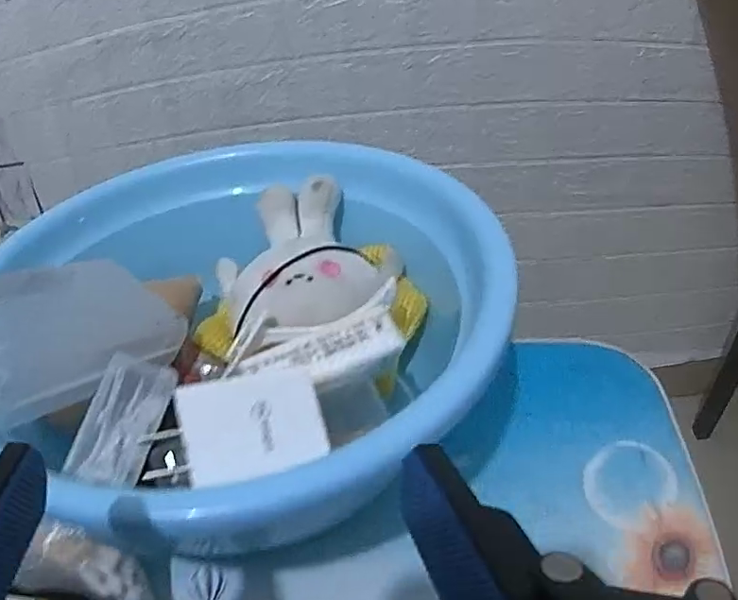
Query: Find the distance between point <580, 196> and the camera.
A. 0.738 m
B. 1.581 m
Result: A.
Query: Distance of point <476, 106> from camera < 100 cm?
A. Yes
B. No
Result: A.
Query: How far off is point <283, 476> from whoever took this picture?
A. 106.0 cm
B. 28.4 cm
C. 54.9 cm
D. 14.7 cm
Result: D.
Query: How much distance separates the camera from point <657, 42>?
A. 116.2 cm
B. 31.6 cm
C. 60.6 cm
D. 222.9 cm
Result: C.
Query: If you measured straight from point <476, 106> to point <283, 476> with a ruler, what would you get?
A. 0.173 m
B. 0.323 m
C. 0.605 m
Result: C.
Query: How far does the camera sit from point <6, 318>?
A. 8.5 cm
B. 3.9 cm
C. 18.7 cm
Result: C.
